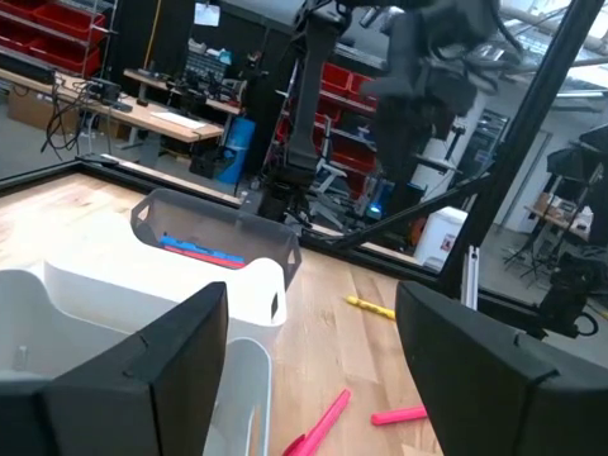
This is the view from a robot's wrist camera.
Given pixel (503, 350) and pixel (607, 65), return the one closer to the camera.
pixel (503, 350)
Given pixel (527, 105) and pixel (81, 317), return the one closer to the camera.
pixel (81, 317)
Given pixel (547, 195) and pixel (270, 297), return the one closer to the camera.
pixel (270, 297)
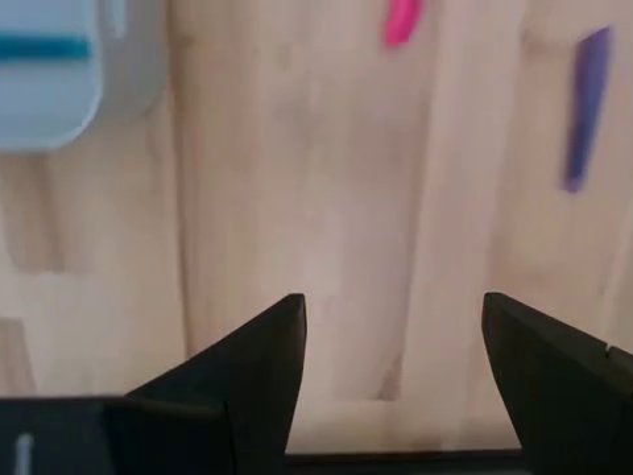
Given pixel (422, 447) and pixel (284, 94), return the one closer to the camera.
pixel (284, 94)
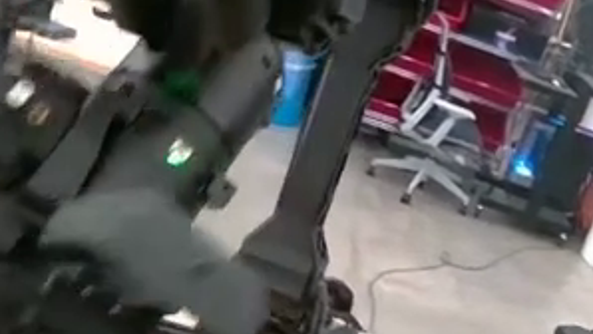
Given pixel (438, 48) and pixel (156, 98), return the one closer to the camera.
pixel (156, 98)
